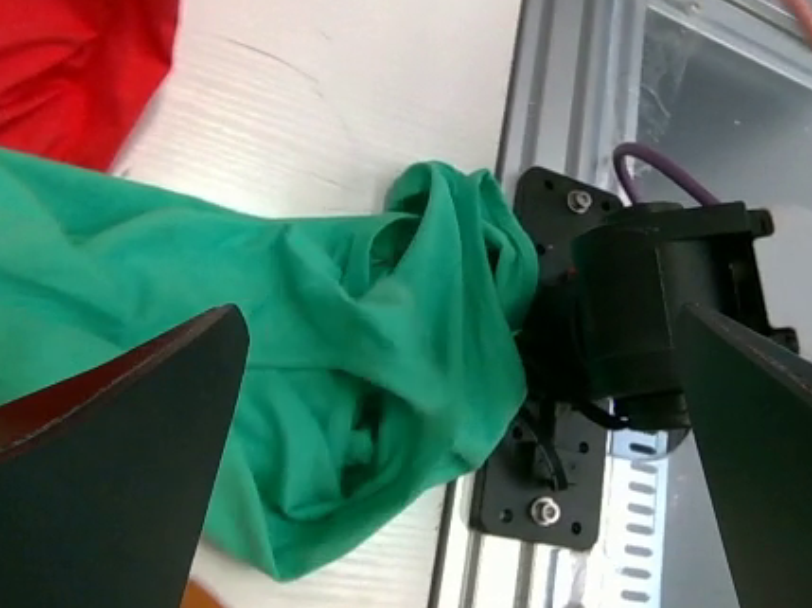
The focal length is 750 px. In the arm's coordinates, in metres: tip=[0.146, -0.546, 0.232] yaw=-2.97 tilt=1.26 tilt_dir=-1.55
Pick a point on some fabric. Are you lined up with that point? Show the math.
Fabric: at (14, 271)
Spot straight below the gripper: (281, 416)
Offset right in the picture: about -0.098 m
Offset up in the picture: about 0.033 m
Picture right, in the arm's axes = (cos(yaw), sin(yaw)) = (cos(-2.97), sin(-2.97)) = (-0.985, -0.171)
Picture up, in the arm's axes = (-sin(yaw), cos(yaw)) = (0.171, -0.985)
Move = offset right * picture right + offset up * picture up = -0.098 * (-0.985, -0.171) + 0.033 * (0.171, -0.985) = (0.102, -0.016) m
New position = tip + move = (0.146, -0.546) + (0.102, -0.016) = (0.248, -0.562) m
Length of the move = sqrt(0.102^2 + (-0.016)^2) = 0.103 m
Lined up (within 0.02 m)? 0.103 >= 0.02, so no
